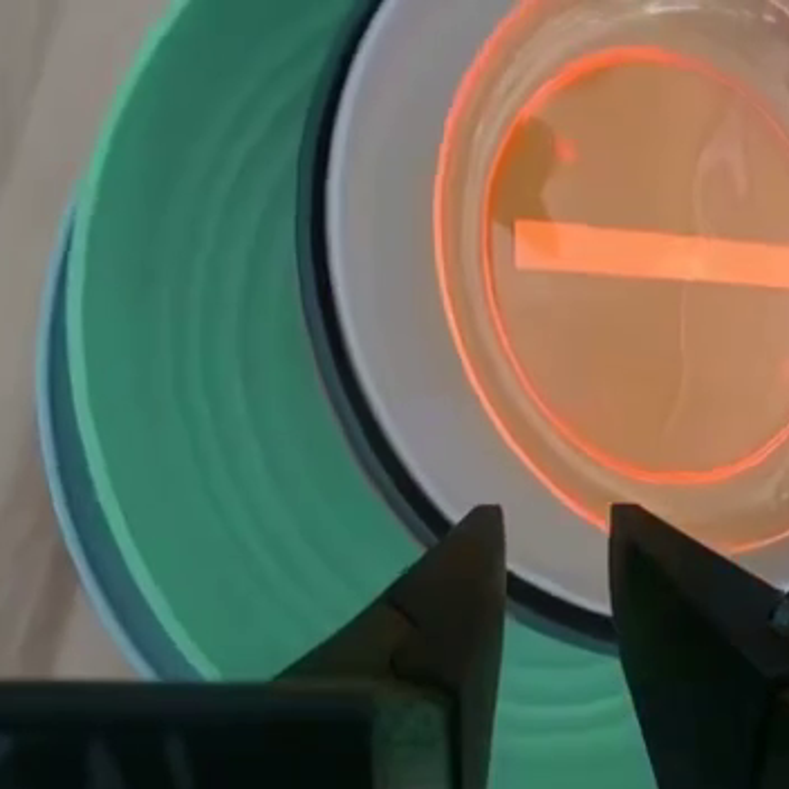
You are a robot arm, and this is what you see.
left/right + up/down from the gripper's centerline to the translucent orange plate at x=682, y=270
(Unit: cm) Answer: 4.4 to the right / 2.1 up
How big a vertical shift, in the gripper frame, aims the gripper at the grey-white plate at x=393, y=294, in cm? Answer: 2.4 up
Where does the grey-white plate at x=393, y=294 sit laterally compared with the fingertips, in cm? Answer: 2.9 to the left
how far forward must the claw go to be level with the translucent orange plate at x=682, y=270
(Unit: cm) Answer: 10.3
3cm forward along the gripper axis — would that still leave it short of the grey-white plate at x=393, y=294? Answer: Yes
